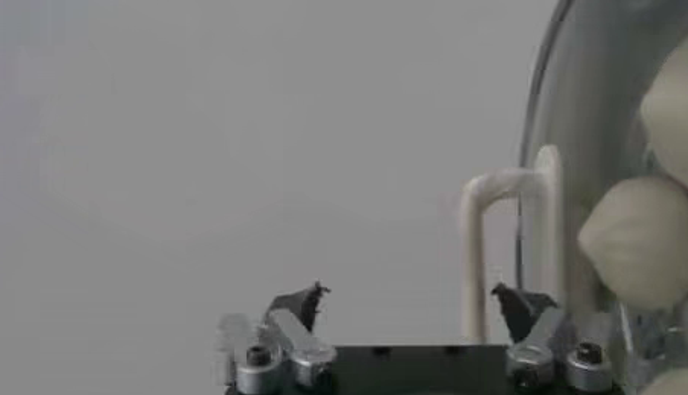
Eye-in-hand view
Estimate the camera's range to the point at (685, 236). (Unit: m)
0.253 meters
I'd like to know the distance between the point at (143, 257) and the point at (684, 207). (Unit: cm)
52.2 centimeters
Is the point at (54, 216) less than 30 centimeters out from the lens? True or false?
false
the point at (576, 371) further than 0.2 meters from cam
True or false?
false
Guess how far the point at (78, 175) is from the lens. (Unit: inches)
22.9 inches
